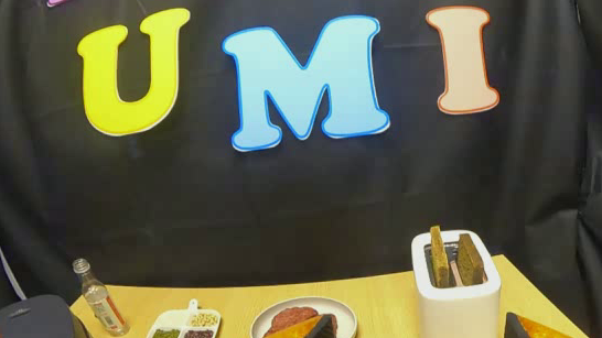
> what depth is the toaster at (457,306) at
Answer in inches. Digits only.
16.3
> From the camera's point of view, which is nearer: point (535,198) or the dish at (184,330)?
dish at (184,330)
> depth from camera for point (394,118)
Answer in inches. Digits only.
30.5
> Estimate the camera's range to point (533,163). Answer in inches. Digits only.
29.4
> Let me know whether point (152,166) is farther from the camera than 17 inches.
Yes
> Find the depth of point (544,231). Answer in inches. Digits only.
29.6
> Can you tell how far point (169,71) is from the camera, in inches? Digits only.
31.1
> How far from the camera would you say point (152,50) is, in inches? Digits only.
30.7
